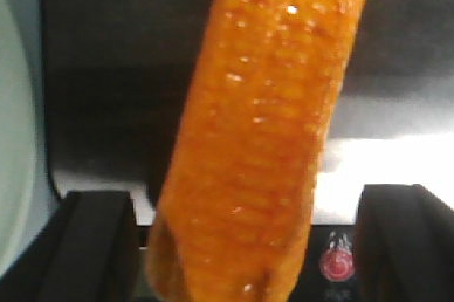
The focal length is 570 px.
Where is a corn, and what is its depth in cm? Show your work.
Position in the image: (228, 235)
Edges: (201, 49), (339, 86)
Size in the image = sqrt((339 - 201)^2 + (86 - 49)^2) = 143 px
Physical size ≈ 3.4 cm
Distance from the camera = focal length * physical size / size in the image = 570 * 3.4 / 143 = 13.6 cm
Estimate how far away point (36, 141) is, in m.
0.189
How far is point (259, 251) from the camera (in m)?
0.132
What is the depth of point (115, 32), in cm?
17.3
